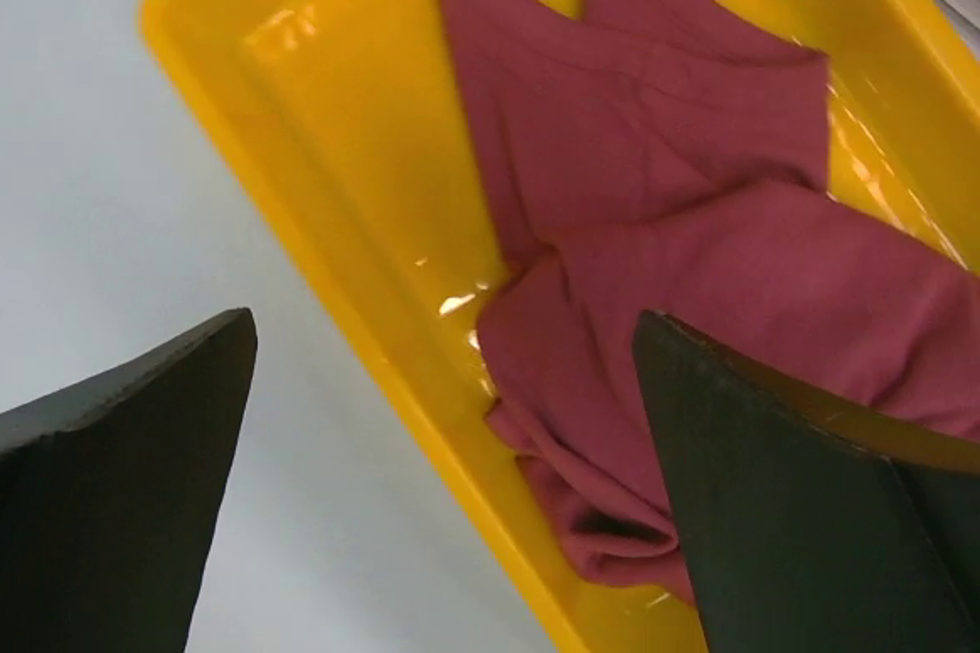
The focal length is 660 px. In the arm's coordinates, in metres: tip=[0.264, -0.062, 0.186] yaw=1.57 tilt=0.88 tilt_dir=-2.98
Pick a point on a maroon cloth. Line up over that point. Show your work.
Maroon cloth: pixel (649, 132)
Spot straight below the gripper: (515, 282)
Error right in the image ≈ 0.058 m
Error up in the image ≈ 0.066 m
Image right, in the arm's axes = (cos(yaw), sin(yaw)) = (cos(1.57), sin(1.57)) = (0.001, 1.000)
Image up, in the arm's axes = (-sin(yaw), cos(yaw)) = (-1.000, 0.001)
Move = error right × image right + error up × image up = 0.058 × (0.001, 1.000) + 0.066 × (-1.000, 0.001) = (-0.066, 0.058) m
Goal = tip + move = (0.264, -0.062) + (-0.066, 0.058) = (0.198, -0.004) m
Length of the move = √((-0.066)² + 0.058²) = 0.088 m
Already lined up (within 0.02 m)? 0.088 ≥ 0.02, so no
